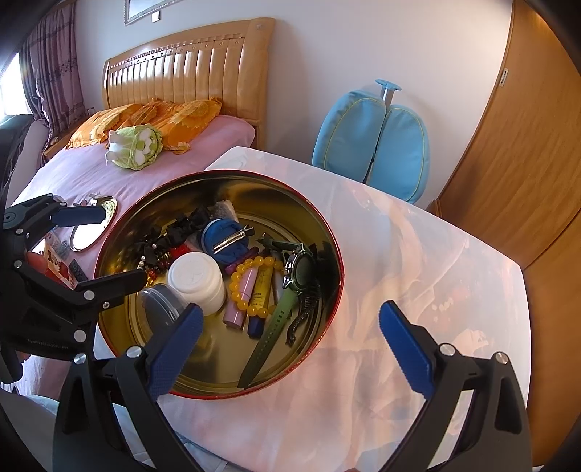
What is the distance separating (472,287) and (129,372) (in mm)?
453

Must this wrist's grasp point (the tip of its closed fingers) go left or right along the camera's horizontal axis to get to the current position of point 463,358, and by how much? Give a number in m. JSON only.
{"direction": "right", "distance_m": 0.065}

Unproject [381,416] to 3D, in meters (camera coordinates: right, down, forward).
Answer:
(0.101, 0.200, 0.181)

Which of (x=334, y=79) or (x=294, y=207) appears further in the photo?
(x=334, y=79)

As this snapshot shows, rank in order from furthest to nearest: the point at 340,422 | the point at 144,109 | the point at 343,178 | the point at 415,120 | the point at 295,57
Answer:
1. the point at 144,109
2. the point at 295,57
3. the point at 415,120
4. the point at 343,178
5. the point at 340,422

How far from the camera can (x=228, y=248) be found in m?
0.263

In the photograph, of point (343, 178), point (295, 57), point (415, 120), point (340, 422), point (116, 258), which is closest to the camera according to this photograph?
point (340, 422)

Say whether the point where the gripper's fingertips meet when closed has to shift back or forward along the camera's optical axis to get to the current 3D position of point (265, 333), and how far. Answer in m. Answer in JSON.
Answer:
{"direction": "forward", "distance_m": 0.089}

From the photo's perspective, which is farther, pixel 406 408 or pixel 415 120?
pixel 415 120

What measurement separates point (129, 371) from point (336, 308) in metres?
0.154

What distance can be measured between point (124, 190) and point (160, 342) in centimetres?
89.8

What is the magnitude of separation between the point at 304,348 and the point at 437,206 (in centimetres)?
117.4

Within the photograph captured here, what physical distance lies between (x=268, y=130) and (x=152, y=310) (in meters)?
1.250

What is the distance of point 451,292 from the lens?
29.0cm

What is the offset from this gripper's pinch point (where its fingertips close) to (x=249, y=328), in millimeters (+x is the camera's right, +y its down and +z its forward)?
(-49, 57, 96)

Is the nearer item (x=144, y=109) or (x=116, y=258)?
(x=116, y=258)

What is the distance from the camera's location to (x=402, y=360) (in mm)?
82

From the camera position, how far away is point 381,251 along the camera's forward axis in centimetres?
32.5

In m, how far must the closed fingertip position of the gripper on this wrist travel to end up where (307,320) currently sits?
0.117

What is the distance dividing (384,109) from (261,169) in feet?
1.707

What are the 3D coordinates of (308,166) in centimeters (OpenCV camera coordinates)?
(3.2, -15.6, 44.0)

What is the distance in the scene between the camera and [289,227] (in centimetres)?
31.3

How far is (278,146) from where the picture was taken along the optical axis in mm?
1257

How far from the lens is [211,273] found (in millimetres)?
212

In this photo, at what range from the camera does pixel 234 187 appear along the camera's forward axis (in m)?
0.293

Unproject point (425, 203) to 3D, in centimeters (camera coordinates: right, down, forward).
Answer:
(78.5, -23.2, 114.2)

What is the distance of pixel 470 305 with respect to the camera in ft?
0.907
